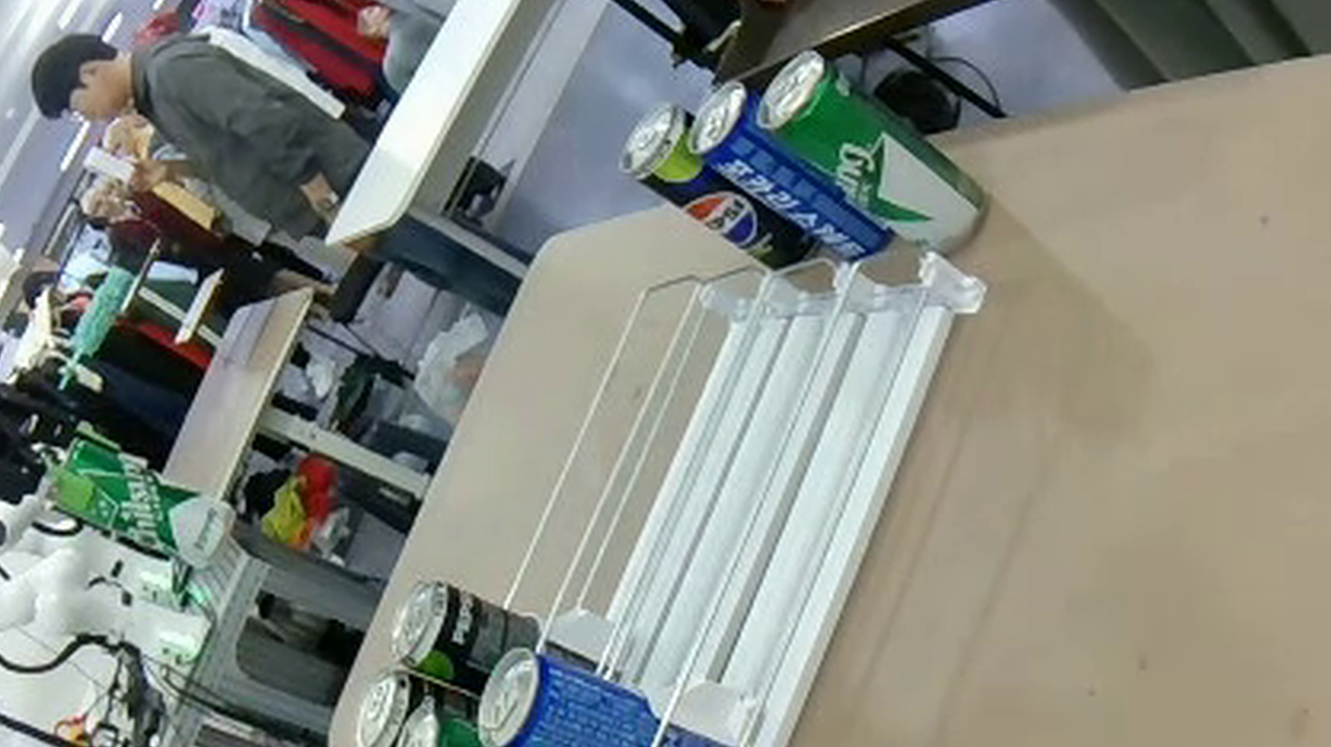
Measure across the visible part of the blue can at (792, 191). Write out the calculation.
True size ≈ 13.6 cm
Edges: (702, 104), (861, 257)
Apparent size = √((861 − 702)² + (257 − 104)²) = 221 px
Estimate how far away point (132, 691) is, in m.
2.83
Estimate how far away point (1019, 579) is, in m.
0.50
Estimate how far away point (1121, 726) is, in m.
0.42
